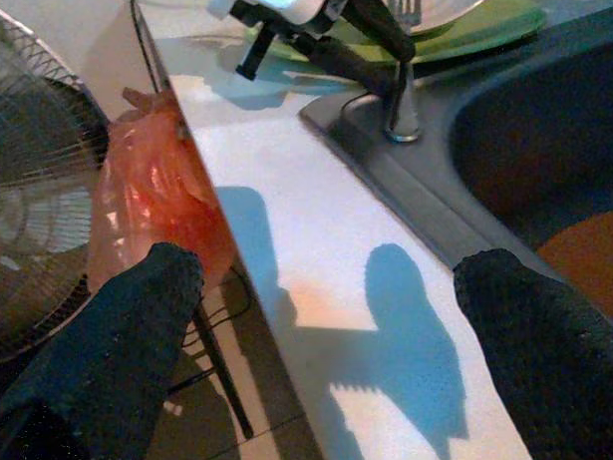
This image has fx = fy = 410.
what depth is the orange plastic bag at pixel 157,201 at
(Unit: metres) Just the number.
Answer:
0.463
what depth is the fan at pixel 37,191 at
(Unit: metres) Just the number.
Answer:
0.531
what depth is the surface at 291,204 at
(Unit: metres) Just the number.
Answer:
0.195
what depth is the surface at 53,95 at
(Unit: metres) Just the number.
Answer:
0.505
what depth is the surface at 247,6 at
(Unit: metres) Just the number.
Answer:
0.217
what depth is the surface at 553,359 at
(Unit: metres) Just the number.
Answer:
0.069
